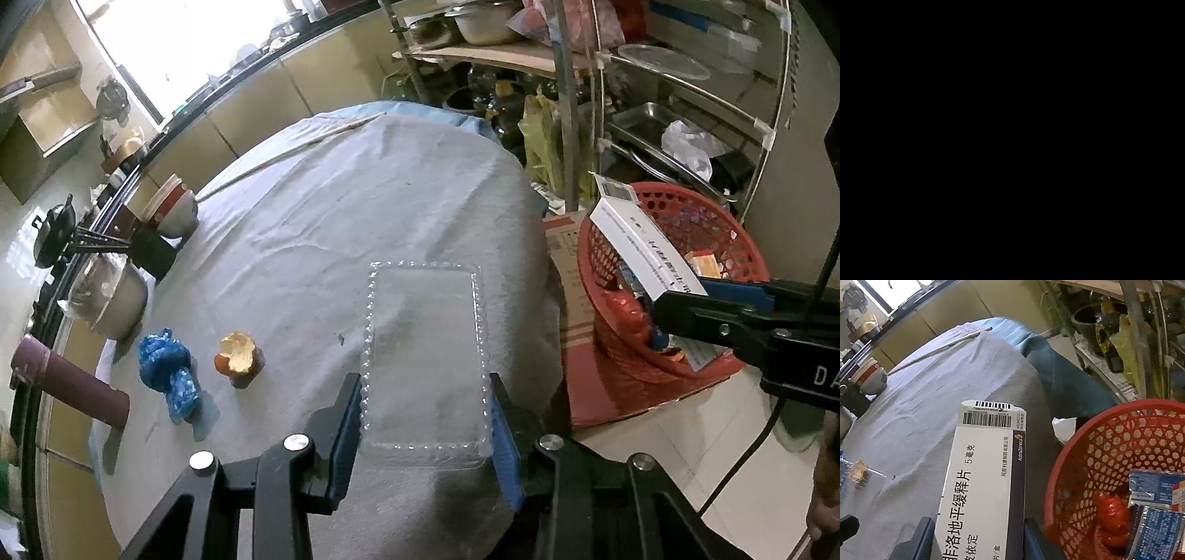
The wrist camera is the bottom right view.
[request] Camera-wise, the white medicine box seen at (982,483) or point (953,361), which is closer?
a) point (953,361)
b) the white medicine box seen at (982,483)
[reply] b
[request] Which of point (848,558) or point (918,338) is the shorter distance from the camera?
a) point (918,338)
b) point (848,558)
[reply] b
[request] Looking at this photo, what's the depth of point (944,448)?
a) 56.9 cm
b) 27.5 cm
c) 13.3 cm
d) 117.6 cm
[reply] b
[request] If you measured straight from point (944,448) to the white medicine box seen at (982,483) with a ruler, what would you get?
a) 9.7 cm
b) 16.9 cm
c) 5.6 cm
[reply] b
